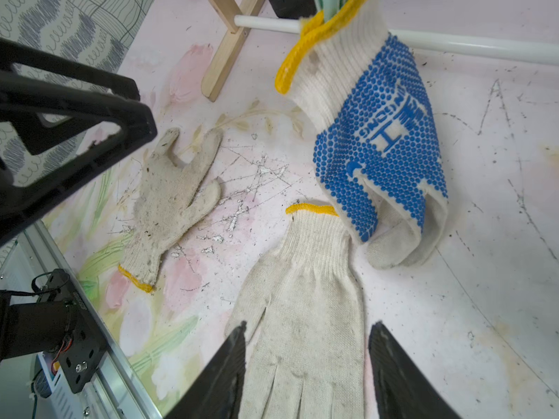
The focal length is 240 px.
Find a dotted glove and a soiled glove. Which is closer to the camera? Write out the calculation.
Dotted glove: at (349, 76), depth ≈ 16.2 cm
Soiled glove: at (305, 367), depth ≈ 21.0 cm
Compare the depths: 16.2 < 21.0
Closer to the camera: dotted glove
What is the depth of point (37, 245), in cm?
46.9
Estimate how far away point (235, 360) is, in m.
0.08
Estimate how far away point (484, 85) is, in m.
0.21
